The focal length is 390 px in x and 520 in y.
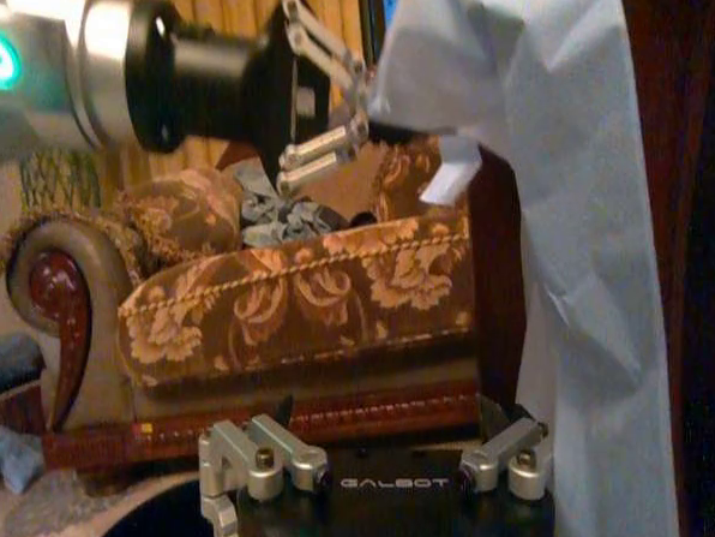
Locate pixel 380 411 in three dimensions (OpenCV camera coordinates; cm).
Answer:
(6.0, 27.6, 100.0)

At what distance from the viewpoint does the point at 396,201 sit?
148.6 cm

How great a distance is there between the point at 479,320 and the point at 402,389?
1.463ft

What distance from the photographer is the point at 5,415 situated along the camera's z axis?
4.484ft

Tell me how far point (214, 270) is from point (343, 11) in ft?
5.729

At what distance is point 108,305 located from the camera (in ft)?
3.403

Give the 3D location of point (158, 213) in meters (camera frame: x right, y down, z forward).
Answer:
(-0.558, -0.116, 1.100)

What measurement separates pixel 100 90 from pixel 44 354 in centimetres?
177.6

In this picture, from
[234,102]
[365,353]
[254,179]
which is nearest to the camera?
[234,102]

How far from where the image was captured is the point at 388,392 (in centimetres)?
101.0

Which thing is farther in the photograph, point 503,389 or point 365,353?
point 365,353

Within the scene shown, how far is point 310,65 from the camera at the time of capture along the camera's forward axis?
24.1 centimetres

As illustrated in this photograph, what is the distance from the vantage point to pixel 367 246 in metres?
0.927

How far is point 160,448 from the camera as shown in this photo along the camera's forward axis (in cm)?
105.4

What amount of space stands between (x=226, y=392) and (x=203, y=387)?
6.1 centimetres

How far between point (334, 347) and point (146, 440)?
1.901 feet

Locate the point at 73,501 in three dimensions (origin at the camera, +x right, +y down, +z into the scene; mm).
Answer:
(-814, 501, 1110)

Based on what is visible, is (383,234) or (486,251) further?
(383,234)

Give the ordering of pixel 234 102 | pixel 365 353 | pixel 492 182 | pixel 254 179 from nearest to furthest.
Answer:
pixel 234 102 < pixel 492 182 < pixel 365 353 < pixel 254 179

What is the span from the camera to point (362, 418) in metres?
1.005

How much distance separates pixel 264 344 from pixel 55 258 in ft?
1.989

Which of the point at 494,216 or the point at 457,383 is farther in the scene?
the point at 457,383

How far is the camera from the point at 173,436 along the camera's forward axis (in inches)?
41.31
